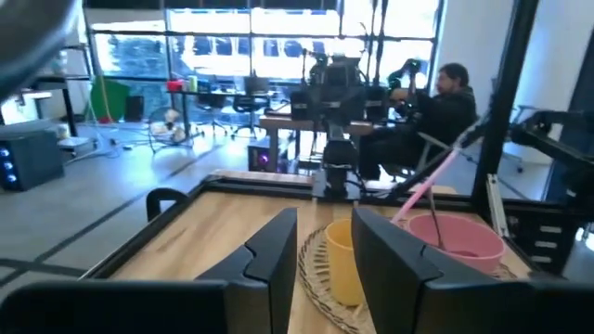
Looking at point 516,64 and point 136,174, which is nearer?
point 516,64

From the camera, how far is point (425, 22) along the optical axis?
360.0 centimetres

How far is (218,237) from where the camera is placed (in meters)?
0.624

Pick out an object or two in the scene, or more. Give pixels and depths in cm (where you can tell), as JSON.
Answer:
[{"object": "bowl", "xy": [457, 236], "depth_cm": 55.9}, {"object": "cup", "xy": [342, 264], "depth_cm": 41.2}, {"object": "straw", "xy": [428, 183]}]

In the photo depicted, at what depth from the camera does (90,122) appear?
460.4 centimetres

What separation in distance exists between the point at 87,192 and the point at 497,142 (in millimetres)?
3326

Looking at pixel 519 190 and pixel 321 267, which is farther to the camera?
pixel 519 190

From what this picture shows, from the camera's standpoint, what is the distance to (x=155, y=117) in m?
4.475

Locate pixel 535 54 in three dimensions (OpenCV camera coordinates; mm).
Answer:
(2498, -1218, 3129)

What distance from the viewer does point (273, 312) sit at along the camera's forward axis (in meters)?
0.063

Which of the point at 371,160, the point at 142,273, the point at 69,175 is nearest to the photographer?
the point at 142,273

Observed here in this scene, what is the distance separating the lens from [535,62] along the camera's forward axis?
313.3 centimetres

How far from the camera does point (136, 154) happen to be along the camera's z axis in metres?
4.057

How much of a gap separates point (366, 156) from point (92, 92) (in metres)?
4.394

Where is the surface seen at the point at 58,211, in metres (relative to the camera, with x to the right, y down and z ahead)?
(-2.030, 0.349, 2.511)

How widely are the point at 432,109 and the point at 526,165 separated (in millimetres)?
1911

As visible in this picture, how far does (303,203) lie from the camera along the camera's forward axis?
793mm

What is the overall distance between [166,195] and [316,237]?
38.5cm
